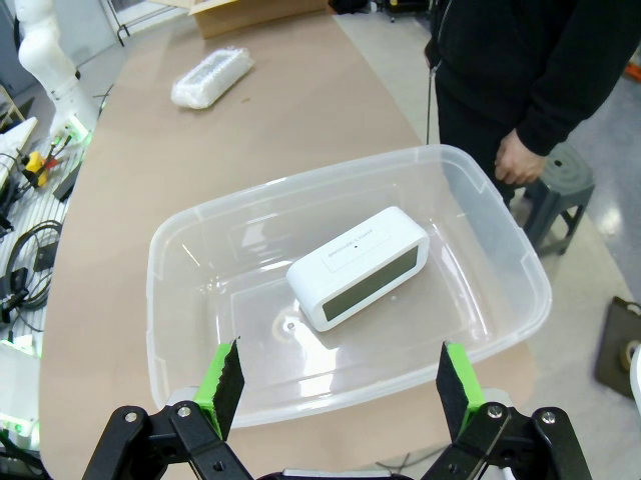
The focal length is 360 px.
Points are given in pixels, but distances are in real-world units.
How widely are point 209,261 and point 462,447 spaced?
13.91 inches

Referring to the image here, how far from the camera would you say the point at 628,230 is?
4.344 ft

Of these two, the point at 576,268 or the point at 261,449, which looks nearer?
the point at 261,449

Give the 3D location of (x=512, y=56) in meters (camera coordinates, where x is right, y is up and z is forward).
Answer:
(0.296, 0.298, 0.452)

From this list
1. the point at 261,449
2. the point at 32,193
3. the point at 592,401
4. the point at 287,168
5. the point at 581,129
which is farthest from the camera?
the point at 581,129

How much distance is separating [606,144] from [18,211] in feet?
9.19

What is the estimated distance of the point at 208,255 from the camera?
0.38 m

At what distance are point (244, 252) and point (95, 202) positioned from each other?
33.4 centimetres

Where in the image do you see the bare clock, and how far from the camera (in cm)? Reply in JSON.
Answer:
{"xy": [361, 268], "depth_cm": 31.8}

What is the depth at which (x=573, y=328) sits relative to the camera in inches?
44.68

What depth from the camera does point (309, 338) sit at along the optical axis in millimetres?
363

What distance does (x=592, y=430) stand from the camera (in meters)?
0.92

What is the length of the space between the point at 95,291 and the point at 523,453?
1.660 ft

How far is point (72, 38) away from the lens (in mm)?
2770

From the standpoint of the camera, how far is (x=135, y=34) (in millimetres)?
3019

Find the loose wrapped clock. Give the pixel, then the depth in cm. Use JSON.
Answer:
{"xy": [210, 77], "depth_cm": 58.7}

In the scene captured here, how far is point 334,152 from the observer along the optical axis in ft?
1.66

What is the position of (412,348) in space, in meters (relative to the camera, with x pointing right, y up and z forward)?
(0.090, -0.098, 0.342)

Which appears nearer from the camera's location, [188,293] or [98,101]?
[188,293]
